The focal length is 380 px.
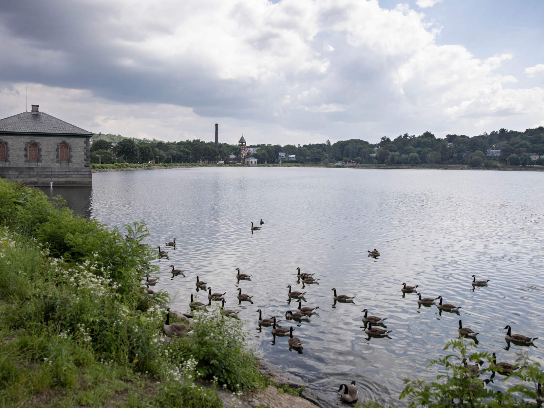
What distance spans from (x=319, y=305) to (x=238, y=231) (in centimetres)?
1380

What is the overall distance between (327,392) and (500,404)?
3.87 meters

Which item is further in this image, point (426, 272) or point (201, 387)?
point (426, 272)

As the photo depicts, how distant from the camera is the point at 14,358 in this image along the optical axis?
580 centimetres

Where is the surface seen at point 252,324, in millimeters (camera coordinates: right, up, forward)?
(-624, -3779, 12023)

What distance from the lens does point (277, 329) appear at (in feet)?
37.3

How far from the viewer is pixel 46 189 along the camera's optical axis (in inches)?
2000

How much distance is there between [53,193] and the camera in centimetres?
4554

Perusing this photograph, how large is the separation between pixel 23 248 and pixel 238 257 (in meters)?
10.3

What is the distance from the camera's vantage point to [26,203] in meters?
16.7

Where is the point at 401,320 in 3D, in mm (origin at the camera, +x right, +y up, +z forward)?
(4262, -3852, 12809)

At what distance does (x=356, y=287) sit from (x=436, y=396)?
10.5m

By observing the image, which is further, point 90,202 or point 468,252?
point 90,202

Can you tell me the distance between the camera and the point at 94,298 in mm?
7848

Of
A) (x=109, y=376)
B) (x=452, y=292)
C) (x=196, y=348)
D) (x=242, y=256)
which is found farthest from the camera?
(x=242, y=256)

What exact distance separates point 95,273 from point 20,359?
5.12 metres

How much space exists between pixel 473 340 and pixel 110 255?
11.1m

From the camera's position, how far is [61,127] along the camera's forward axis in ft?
181

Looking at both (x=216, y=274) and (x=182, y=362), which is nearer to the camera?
(x=182, y=362)

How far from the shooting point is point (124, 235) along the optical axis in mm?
23774

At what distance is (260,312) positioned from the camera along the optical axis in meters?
12.3

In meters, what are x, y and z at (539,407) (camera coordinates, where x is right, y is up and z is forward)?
(3.12, -2.38, 4.60)

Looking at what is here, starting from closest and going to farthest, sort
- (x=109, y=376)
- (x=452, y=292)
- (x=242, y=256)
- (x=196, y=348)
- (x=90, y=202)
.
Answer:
(x=109, y=376) < (x=196, y=348) < (x=452, y=292) < (x=242, y=256) < (x=90, y=202)
